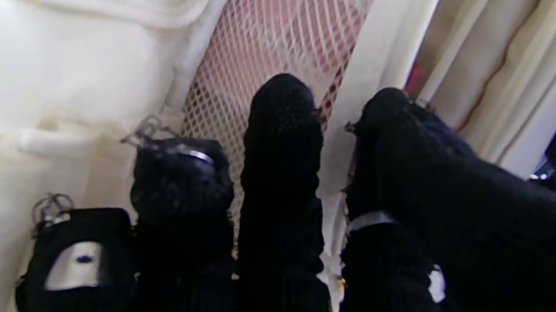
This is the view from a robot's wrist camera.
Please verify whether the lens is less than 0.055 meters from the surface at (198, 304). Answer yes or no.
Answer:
No.
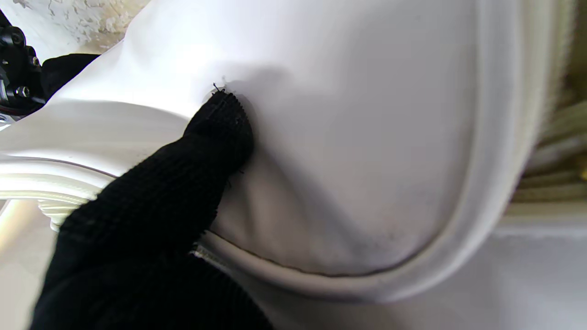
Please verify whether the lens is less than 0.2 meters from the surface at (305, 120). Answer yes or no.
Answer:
Yes.
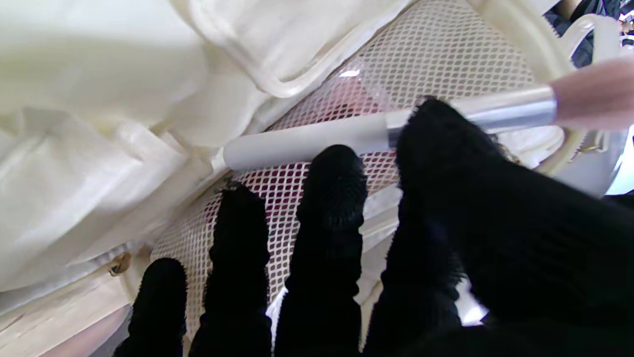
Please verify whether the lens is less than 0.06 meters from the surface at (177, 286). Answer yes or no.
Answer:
No.
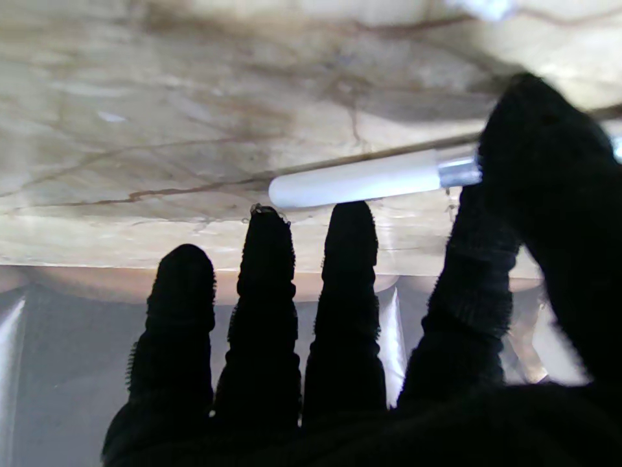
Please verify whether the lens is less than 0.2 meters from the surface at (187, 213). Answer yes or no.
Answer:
Yes.
